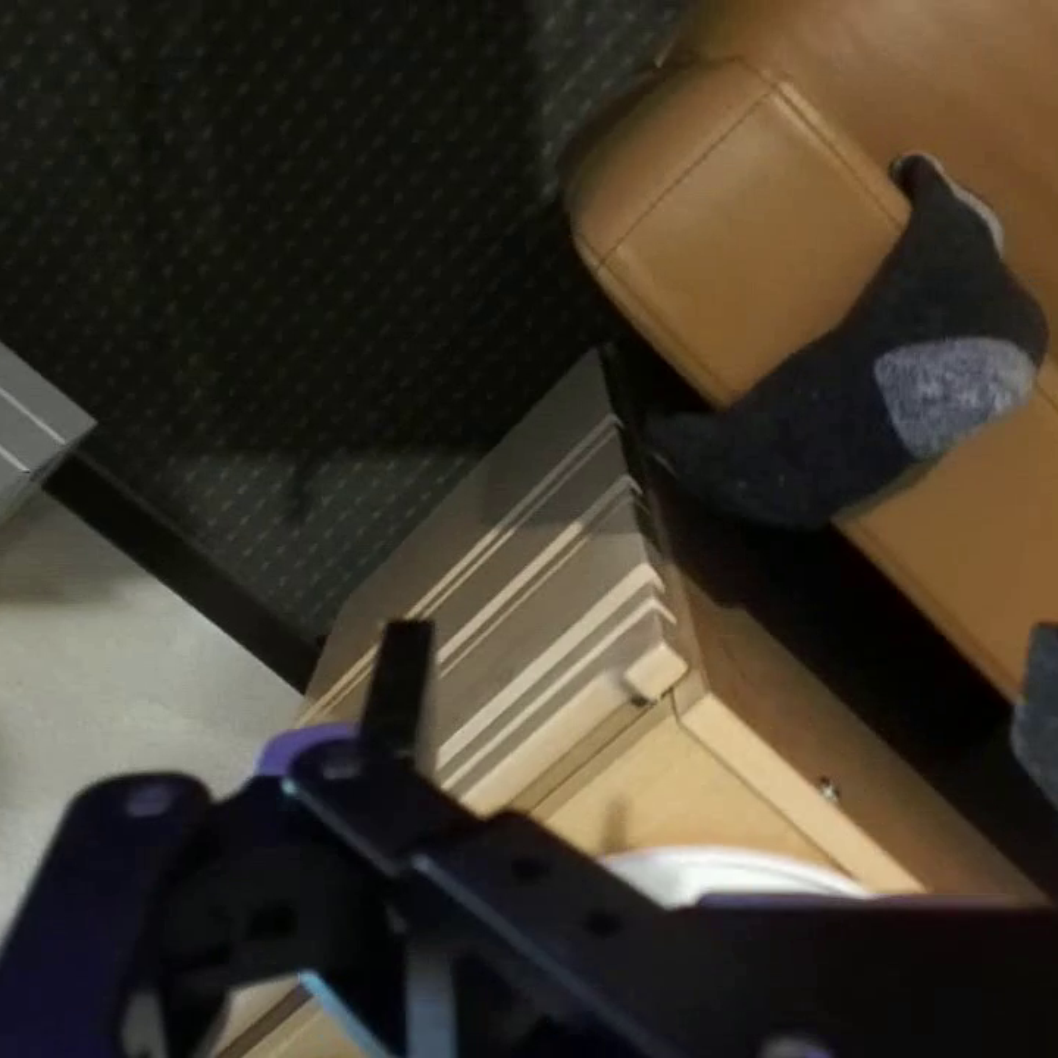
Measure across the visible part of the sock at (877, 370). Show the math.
Actual size ~ 15.0 cm
Edge pixels: (742, 516), (1001, 237)
Size in the image = sqrt((1001 - 742)**2 + (516 - 237)**2) = 381 px
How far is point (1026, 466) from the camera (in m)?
0.455
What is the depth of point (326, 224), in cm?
113.6
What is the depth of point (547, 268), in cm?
115.4
